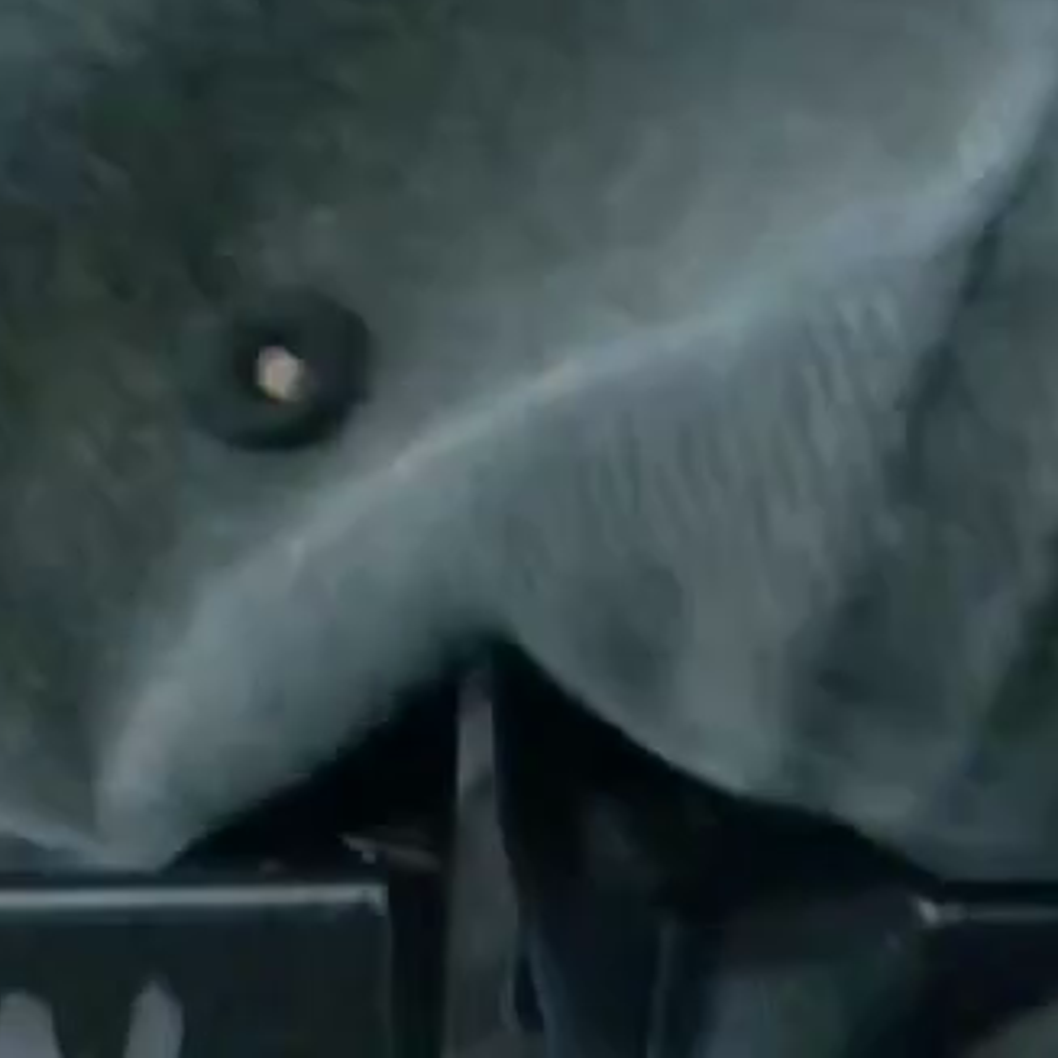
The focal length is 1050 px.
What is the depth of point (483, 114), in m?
0.080
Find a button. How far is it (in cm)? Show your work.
Position in the image: (276, 393)
Endpoints: (192, 370), (367, 370)
Apparent size = 367 - 192 = 175 px
Physical size: about 1.4 cm
Depth = focal length * physical size / apparent size = 1050 * 1.4 / 175 = 8.4 cm
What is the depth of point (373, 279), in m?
0.083
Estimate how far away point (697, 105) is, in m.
0.079
